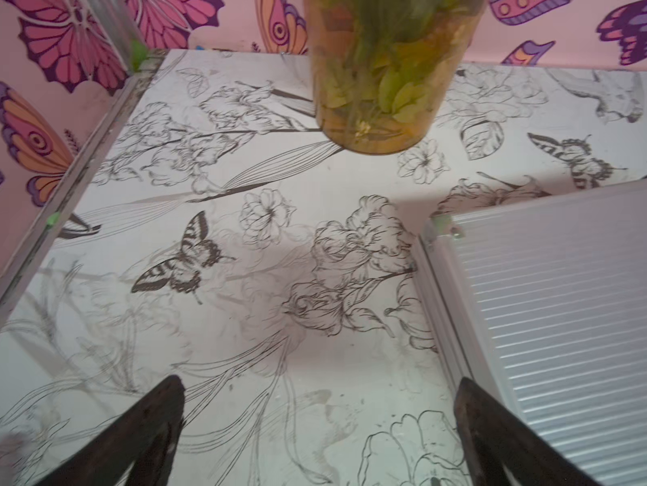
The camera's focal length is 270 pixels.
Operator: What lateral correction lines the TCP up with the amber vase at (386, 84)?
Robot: right by 2.3 inches
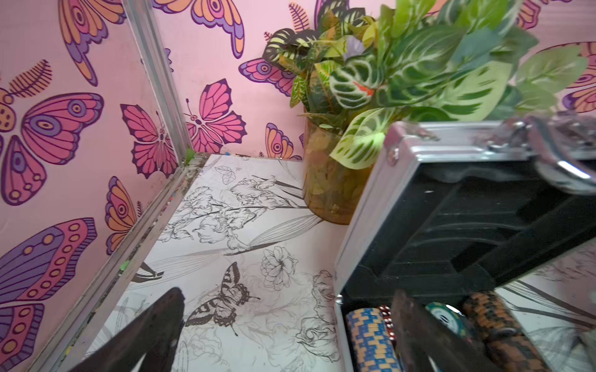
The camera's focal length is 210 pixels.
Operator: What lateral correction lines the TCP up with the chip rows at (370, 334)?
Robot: right by 3.3 inches
